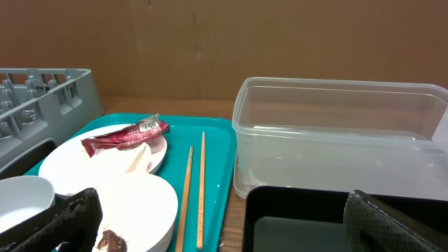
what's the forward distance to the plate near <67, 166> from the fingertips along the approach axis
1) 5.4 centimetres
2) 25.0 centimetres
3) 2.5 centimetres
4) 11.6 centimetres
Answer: 2)
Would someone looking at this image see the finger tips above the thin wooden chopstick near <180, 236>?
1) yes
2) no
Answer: 1)
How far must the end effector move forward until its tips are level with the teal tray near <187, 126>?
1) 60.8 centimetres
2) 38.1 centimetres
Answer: 2)
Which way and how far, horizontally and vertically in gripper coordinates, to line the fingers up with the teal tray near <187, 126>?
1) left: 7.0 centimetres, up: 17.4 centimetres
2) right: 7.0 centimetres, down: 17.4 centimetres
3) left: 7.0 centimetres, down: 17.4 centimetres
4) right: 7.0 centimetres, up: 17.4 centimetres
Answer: 3)
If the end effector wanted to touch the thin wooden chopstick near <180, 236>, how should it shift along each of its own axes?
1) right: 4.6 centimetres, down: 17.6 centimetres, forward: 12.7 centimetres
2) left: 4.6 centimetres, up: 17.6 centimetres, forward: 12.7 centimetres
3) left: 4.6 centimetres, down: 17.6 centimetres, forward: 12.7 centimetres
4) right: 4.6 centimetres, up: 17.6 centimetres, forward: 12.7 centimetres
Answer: 3)
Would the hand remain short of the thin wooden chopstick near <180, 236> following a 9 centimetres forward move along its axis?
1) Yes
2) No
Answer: 1)
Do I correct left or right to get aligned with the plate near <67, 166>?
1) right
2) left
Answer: 2)
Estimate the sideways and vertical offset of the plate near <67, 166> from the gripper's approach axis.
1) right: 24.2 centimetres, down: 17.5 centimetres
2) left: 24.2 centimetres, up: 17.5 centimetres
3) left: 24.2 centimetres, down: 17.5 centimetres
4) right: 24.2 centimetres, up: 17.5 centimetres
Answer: 3)
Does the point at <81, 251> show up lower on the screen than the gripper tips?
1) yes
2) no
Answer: 1)
